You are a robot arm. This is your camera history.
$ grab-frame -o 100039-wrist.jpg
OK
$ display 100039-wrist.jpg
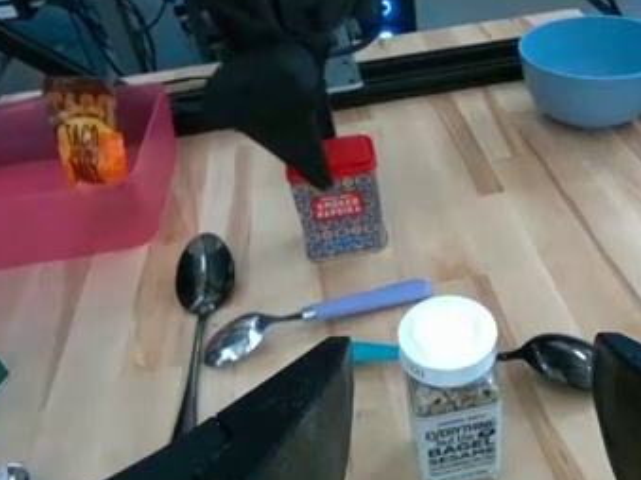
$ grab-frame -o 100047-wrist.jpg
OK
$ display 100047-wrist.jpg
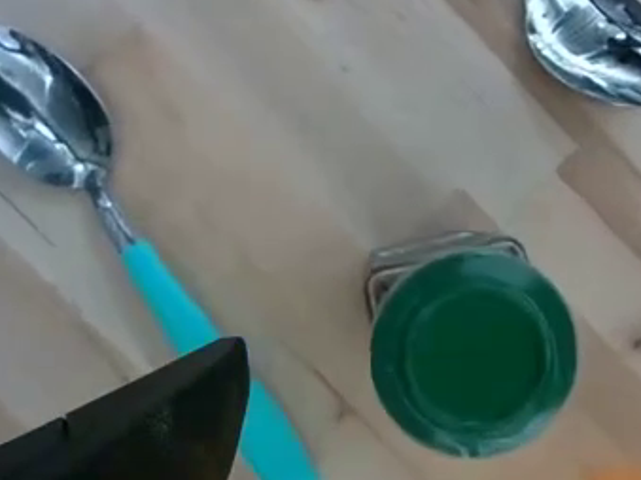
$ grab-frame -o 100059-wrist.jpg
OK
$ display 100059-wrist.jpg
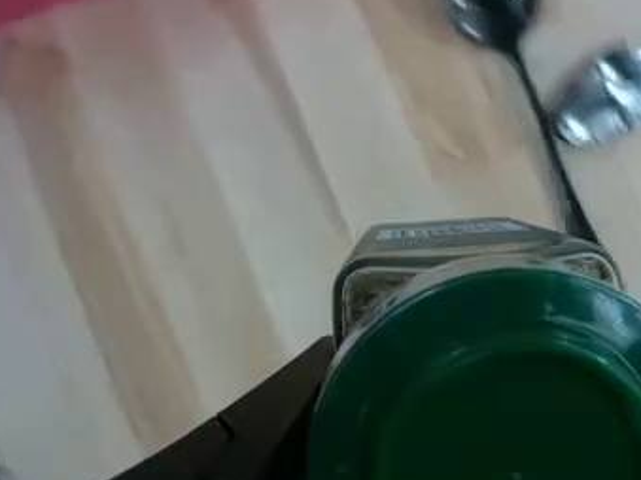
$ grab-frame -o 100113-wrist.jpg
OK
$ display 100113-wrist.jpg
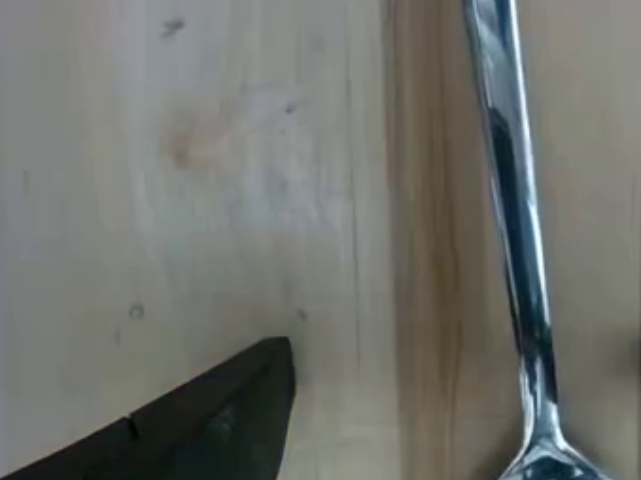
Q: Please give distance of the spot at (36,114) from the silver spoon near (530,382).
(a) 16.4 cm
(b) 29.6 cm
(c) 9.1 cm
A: c
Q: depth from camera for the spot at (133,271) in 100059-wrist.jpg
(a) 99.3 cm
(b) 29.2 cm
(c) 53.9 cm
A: b
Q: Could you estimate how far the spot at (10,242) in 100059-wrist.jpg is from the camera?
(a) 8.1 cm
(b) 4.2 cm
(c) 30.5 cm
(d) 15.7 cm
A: c
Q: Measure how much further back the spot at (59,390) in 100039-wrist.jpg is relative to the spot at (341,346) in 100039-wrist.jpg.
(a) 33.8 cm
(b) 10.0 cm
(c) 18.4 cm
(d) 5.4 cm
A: a
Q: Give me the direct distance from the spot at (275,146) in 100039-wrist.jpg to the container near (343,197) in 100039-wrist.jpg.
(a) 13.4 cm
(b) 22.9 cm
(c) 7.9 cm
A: c
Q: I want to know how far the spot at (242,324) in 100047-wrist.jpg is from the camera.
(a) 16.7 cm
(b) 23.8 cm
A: b
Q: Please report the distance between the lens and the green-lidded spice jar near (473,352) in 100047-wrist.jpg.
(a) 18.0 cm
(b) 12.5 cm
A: b
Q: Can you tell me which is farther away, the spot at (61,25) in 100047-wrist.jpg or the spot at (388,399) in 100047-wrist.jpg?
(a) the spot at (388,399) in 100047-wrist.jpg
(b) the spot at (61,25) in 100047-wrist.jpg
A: b
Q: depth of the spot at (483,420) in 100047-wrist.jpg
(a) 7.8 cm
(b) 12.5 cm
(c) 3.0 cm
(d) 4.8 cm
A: b
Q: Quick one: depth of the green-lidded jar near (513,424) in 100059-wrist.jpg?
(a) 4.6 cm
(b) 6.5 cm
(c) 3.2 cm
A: b
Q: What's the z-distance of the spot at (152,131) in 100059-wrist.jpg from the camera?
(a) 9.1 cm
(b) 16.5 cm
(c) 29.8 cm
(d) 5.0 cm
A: c
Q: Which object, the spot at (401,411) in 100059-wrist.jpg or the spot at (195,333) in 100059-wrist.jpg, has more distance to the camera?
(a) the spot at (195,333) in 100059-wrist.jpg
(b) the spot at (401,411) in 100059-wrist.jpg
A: a
